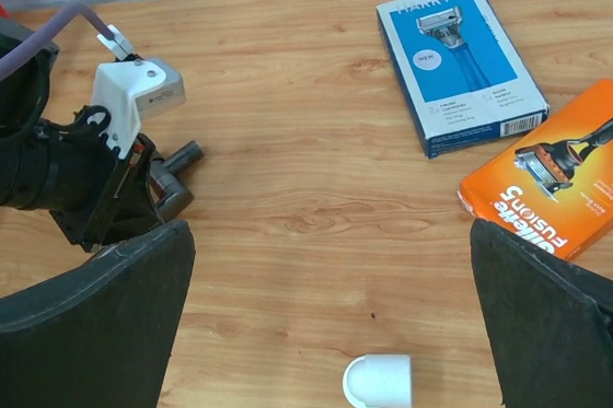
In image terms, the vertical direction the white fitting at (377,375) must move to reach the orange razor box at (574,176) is up.
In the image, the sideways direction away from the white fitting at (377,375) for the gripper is left.
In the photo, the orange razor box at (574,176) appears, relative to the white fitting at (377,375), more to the right.
